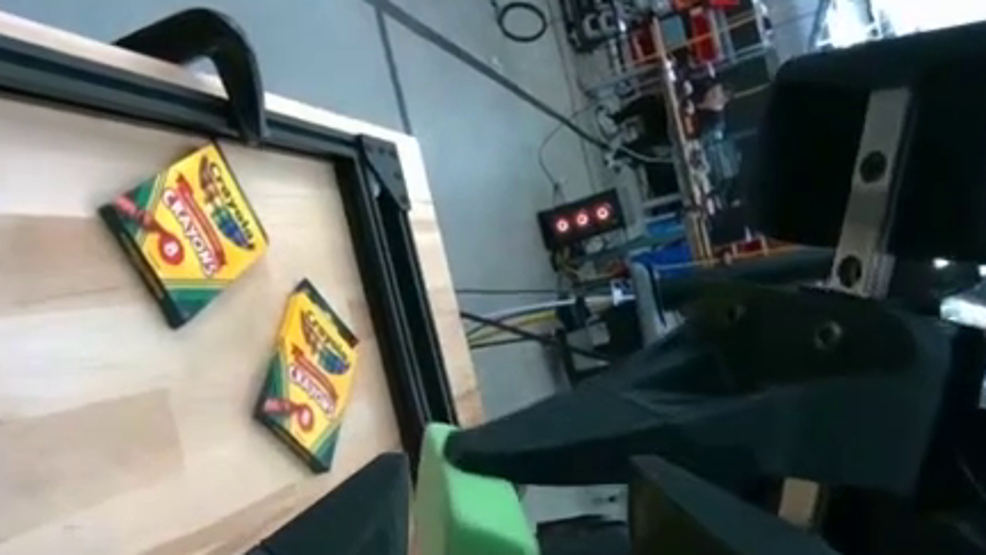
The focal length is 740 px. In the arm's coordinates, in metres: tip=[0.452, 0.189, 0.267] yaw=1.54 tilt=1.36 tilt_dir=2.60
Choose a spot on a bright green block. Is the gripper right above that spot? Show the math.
Bright green block: pixel (478, 537)
Where the gripper would land: (494, 488)
Error right in the image ≈ -0.012 m
Error up in the image ≈ -0.013 m
Image right, in the arm's axes = (cos(yaw), sin(yaw)) = (cos(1.54), sin(1.54)) = (0.031, 1.000)
Image up, in the arm's axes = (-sin(yaw), cos(yaw)) = (-1.000, 0.031)
Move = error right × image right + error up × image up = -0.012 × (0.031, 1.000) + (-0.013) × (-1.000, 0.031) = (0.013, -0.012) m
Goal = tip + move = (0.452, 0.189) + (0.013, -0.012) = (0.465, 0.177) m
Distance to move = √(0.013² + (-0.012)²) = 0.018 m
Lined up (within 0.02 m)? 0.018 < 0.02, so yes
